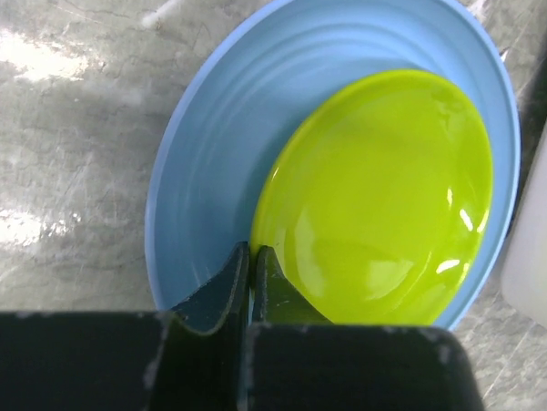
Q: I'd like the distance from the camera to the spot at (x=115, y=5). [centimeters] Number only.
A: 12.5
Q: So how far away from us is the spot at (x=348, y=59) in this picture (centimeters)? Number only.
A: 16.2
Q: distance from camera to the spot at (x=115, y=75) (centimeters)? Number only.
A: 13.0
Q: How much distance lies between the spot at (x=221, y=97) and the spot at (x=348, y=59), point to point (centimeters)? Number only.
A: 6.2
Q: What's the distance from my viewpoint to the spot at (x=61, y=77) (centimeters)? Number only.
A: 12.3
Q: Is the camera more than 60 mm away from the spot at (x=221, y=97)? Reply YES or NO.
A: YES.
